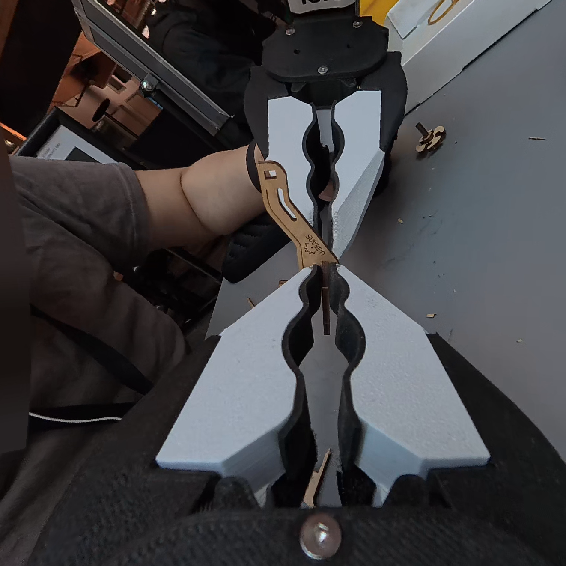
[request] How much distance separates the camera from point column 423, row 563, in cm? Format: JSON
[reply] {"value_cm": 4.4}
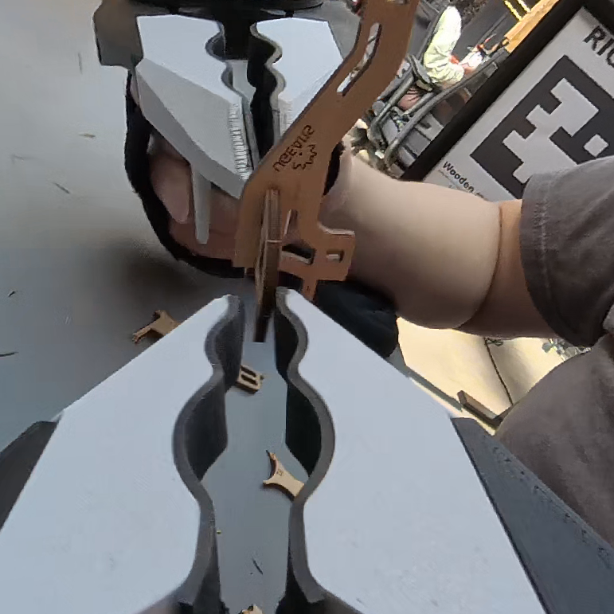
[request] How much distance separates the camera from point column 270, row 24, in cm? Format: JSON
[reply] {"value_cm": 21.6}
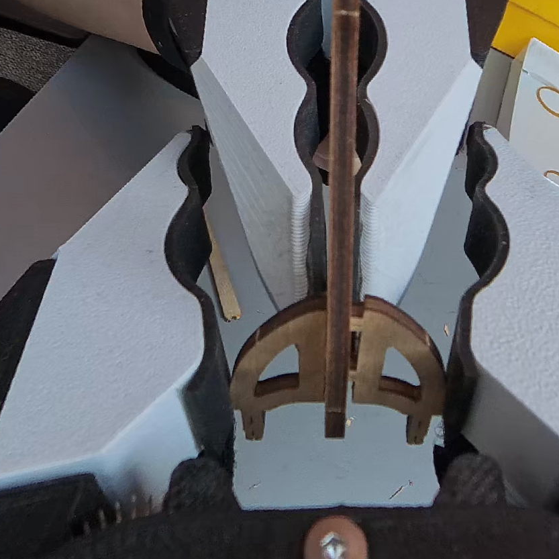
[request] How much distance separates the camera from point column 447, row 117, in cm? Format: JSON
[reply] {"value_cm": 9.8}
